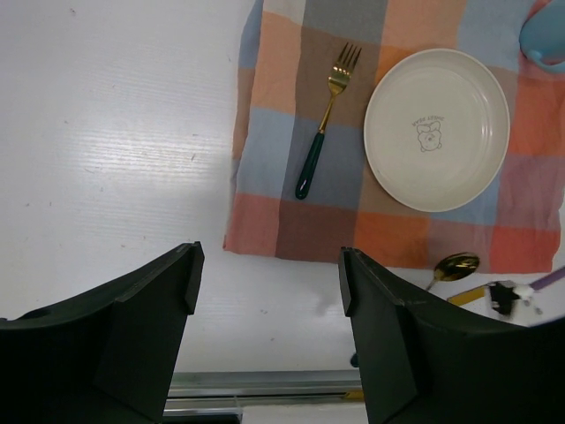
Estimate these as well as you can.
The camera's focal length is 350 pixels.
Query: Range to the point at 44,270?
Result: 15.5 inches, roughly.
Query: Give me the depth of the point at 535,238.
Result: 19.4 inches, roughly.
Query: Estimate how far from the lens the point at 500,225 is.
Result: The camera is 19.1 inches from the point at 500,225.
